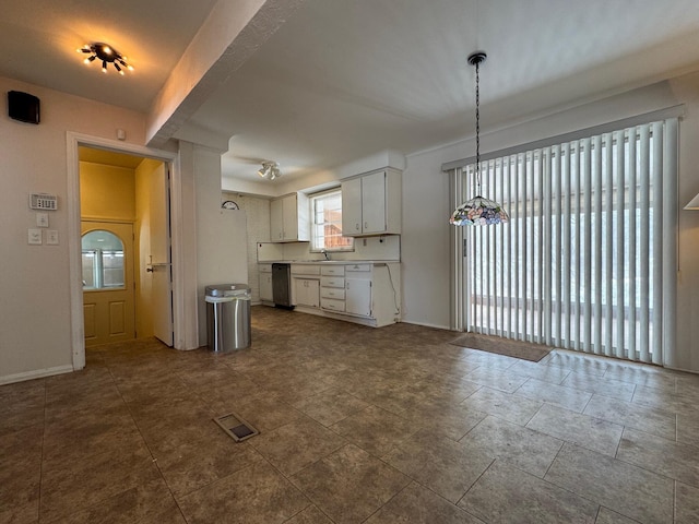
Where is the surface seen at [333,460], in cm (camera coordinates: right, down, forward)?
(-8, 100, 155)

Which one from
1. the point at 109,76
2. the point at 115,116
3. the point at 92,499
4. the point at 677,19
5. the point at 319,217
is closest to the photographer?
the point at 92,499

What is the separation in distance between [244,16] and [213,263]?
8.94 feet

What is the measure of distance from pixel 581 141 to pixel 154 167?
491 centimetres

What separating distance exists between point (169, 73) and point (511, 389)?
3.72 m

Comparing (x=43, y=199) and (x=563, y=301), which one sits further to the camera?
(x=563, y=301)

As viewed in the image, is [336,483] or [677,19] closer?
[336,483]

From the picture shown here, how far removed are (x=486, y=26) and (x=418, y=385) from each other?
8.60 feet

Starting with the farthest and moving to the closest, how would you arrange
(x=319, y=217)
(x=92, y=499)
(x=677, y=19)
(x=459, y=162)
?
(x=319, y=217) → (x=459, y=162) → (x=677, y=19) → (x=92, y=499)

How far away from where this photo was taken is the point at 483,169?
386 cm

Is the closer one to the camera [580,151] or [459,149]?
[580,151]

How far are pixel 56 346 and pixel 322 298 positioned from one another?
131 inches

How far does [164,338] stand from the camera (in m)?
3.76

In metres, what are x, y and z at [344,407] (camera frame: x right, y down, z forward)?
(-0.03, 0.99, 2.09)

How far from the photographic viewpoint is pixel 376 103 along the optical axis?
310cm

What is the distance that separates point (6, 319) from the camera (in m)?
2.58

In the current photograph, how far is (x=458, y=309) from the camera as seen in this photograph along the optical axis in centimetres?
412

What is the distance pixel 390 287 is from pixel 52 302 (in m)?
3.84

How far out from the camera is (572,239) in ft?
10.5

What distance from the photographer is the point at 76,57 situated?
7.55 feet

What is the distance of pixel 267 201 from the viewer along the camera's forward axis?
278 inches

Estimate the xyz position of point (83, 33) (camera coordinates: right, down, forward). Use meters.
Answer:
(-1.78, -1.54, 2.06)

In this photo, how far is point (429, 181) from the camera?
446 centimetres
